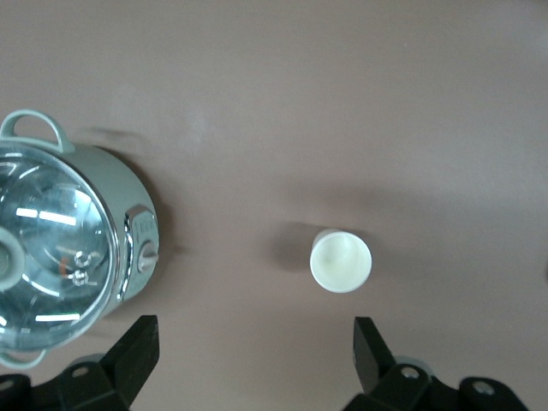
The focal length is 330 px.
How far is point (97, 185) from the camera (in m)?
0.367
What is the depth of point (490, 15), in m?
0.450
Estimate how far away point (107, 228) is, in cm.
36.4
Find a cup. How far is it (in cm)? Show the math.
Location: (341, 261)
Endpoints: (310, 256), (370, 268)
Size in pixels = sqrt((370 - 310)^2 + (268 - 256)^2) = 61 px
Physical size: about 7.8 cm
Distance = focal length * physical size / size in pixels = 330 * 7.8 / 61 = 42.2 cm
